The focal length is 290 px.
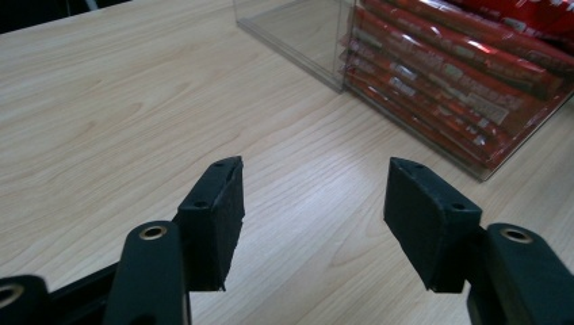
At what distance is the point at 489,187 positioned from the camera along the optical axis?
21.1 cm

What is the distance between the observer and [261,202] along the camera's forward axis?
0.669ft

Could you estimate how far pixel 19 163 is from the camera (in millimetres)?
227

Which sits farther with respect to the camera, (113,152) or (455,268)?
(113,152)

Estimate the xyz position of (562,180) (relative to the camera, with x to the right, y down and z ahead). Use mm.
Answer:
(202, 13, 214)

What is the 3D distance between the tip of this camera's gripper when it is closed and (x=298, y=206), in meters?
0.09

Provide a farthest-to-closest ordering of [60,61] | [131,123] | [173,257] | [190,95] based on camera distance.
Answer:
[60,61] → [190,95] → [131,123] → [173,257]

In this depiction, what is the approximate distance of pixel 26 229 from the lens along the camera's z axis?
0.19 m

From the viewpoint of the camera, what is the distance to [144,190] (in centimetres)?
21.1

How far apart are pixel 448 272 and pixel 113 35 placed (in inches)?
16.44

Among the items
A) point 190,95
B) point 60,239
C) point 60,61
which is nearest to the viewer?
point 60,239

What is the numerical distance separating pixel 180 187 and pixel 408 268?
6.30 inches

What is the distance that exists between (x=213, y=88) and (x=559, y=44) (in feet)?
0.83

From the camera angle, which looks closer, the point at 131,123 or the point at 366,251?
the point at 366,251

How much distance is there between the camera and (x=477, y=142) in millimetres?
201

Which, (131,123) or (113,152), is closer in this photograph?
(113,152)

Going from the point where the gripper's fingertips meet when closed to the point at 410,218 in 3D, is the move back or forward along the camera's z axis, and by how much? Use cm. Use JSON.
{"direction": "back", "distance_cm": 2.8}

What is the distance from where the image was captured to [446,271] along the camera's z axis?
7.3cm

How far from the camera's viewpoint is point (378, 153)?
9.12 inches

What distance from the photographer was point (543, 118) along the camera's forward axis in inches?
6.53

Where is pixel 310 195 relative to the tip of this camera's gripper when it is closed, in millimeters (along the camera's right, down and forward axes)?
(7, 16, 94)

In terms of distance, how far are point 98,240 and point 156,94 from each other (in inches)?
5.87

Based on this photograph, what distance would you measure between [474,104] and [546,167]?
9.2 centimetres

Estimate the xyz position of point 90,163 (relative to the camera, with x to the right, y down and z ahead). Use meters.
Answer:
(-0.153, 0.000, 0.227)

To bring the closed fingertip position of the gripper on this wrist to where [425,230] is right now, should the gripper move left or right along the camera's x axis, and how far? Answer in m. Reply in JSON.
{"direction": "right", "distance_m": 0.027}

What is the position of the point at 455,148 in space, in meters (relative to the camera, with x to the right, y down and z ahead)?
(0.125, -0.011, 0.216)

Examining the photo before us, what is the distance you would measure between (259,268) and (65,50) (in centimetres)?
34.0
